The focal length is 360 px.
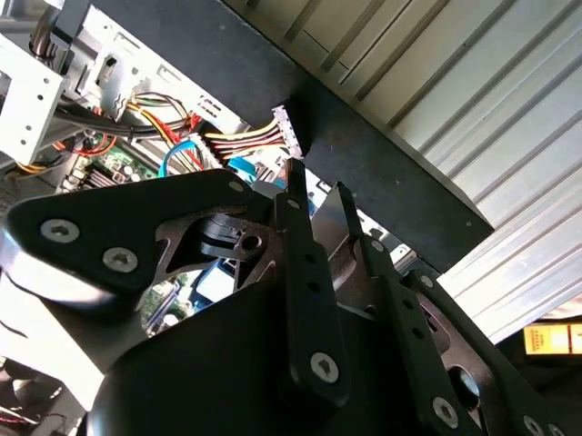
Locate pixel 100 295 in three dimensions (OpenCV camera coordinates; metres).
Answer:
(-0.035, 0.015, 0.066)

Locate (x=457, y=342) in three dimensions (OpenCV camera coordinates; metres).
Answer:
(0.049, 0.037, 0.105)

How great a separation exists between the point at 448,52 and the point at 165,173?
0.851 ft

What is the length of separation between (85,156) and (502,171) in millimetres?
409

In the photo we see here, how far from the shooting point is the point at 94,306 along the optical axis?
2.64 inches

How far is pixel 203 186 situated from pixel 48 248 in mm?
45

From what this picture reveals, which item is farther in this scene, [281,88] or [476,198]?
[476,198]

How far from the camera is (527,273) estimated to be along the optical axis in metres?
0.395

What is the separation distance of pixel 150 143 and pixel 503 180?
13.81 inches

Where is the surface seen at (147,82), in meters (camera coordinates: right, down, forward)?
(-0.127, -0.120, 0.319)

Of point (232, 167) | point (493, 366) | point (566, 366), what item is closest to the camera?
point (493, 366)

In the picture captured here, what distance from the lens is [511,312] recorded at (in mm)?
420

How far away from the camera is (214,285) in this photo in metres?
0.237

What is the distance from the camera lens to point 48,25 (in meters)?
0.178

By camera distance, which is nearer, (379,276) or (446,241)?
(379,276)

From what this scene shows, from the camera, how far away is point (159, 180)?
9.7cm

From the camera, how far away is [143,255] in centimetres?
7.4

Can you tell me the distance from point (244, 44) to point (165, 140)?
0.489ft

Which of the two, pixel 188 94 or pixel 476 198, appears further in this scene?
pixel 476 198

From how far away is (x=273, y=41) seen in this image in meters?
0.151

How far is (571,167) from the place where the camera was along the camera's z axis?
1.113 ft

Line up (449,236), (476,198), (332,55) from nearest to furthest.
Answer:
1. (449,236)
2. (332,55)
3. (476,198)

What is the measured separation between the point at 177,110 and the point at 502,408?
0.988 feet
